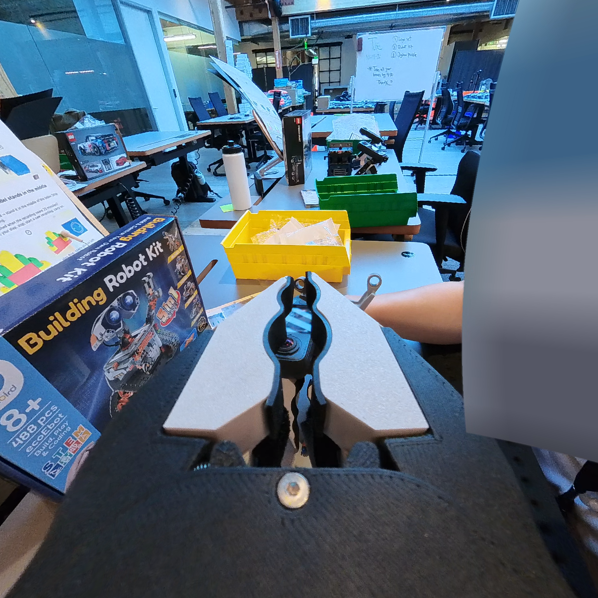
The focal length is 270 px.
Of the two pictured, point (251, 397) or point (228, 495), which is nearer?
point (228, 495)

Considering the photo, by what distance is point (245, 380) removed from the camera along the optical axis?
3.01 inches

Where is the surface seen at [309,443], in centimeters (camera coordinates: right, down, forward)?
(1.3, 18.2, 33.9)

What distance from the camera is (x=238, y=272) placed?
667 millimetres

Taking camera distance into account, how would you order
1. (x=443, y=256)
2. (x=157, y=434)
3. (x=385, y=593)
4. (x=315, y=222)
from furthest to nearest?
(x=443, y=256) → (x=315, y=222) → (x=157, y=434) → (x=385, y=593)

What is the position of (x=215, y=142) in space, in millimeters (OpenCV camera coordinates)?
(-1323, -2495, 4354)

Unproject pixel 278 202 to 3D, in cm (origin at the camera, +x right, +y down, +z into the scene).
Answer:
(-8.0, -37.5, 106.2)

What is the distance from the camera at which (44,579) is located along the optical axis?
0.142 feet

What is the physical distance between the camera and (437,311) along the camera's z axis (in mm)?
406

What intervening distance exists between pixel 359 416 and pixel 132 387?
397 millimetres

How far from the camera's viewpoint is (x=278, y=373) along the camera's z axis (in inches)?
3.10

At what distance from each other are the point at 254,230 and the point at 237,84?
80.5 centimetres

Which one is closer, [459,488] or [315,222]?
[459,488]

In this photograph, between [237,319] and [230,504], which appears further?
[237,319]

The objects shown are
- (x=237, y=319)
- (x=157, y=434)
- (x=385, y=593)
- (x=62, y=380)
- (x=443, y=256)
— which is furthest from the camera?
(x=443, y=256)

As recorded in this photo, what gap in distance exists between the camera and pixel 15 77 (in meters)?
3.318

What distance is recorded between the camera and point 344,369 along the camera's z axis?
0.261 ft

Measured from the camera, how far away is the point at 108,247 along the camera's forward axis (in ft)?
1.110

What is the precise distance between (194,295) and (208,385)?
444 millimetres

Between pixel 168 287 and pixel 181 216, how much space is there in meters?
3.039

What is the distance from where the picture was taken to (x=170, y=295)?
0.420 meters

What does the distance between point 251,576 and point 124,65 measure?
23.031ft

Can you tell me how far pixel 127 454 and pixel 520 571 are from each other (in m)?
0.074
